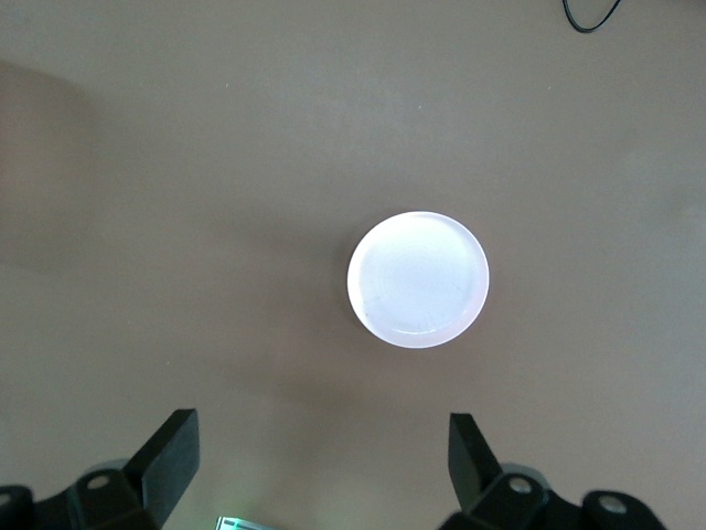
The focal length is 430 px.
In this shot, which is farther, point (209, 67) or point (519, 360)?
point (519, 360)

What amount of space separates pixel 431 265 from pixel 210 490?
49.4 centimetres

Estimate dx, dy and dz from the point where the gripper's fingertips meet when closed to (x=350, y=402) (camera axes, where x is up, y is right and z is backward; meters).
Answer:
(-0.139, 0.003, -0.462)

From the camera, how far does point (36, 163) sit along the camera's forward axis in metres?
0.557

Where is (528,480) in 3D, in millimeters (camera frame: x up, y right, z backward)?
(-53, 43, -104)

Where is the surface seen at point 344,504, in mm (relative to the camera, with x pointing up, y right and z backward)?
(-373, -18, -668)

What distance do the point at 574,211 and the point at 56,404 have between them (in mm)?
793

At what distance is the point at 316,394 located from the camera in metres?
0.624

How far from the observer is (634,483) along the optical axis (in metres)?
0.648

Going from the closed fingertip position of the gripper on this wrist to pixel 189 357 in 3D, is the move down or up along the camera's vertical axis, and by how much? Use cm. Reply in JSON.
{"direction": "down", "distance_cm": 7.1}

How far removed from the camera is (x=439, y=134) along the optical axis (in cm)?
53.8

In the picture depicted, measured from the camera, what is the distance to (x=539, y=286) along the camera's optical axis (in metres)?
0.580

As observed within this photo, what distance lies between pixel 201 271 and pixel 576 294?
1.690 ft

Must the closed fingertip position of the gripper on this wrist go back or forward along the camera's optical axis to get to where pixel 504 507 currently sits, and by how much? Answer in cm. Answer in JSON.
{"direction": "back", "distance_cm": 6.8}

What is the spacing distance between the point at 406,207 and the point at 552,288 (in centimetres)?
23.0

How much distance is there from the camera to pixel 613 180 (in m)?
0.546

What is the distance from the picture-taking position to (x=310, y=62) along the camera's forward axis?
0.522 m

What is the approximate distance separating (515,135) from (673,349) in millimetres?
380

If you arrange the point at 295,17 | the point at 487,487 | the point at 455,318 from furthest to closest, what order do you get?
the point at 455,318
the point at 295,17
the point at 487,487

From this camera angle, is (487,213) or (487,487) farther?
(487,213)

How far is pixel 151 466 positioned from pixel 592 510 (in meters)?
0.110

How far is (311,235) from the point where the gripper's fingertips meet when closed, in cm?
42.2

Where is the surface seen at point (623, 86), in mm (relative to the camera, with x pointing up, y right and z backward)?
(222, 330, -520)

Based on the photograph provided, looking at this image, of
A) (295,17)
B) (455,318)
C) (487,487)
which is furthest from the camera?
(455,318)

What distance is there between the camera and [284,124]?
539 mm

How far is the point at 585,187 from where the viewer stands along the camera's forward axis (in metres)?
0.549
